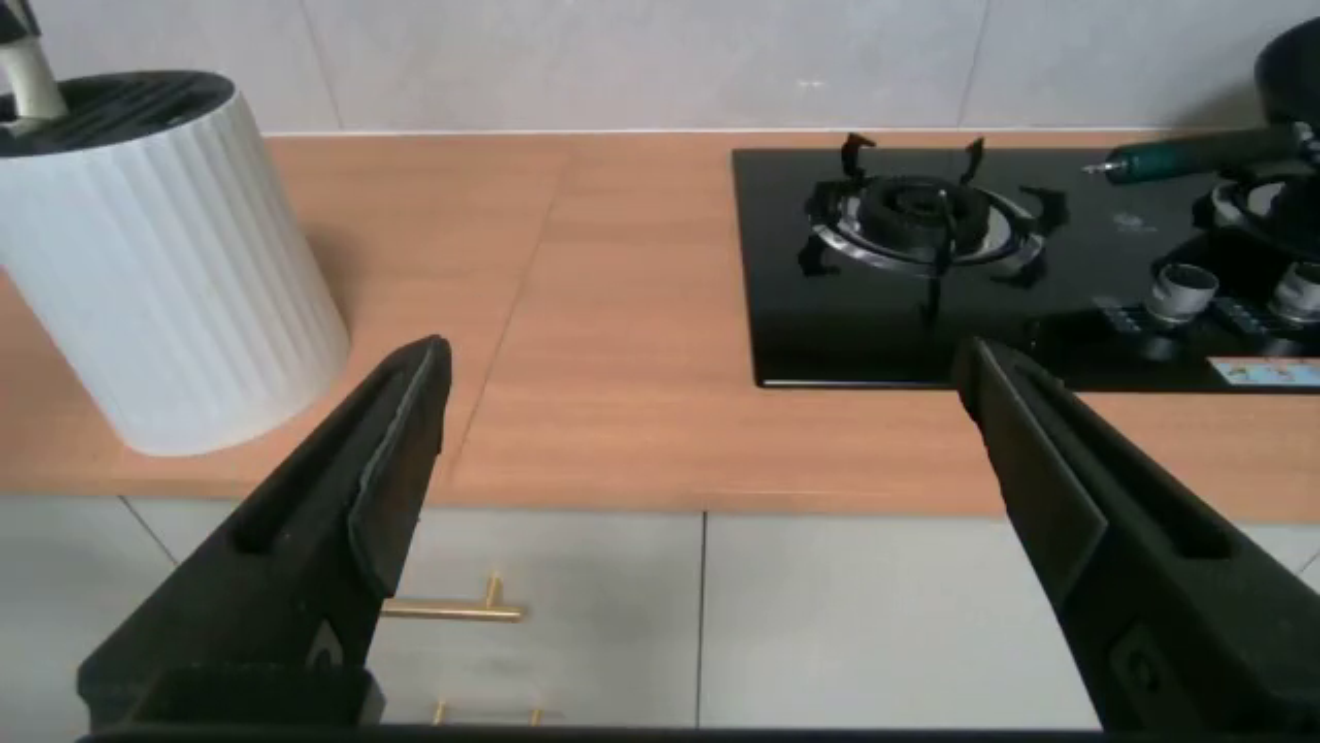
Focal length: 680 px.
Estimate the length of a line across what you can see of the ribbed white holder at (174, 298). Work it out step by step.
Real span ≈ 19.1 cm
Edges: (109, 148), (238, 443)
Span in the image = √((238 - 109)² + (443 - 148)²) = 322 px
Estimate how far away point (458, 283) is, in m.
0.55
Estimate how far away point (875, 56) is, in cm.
80.9
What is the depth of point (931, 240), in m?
0.58
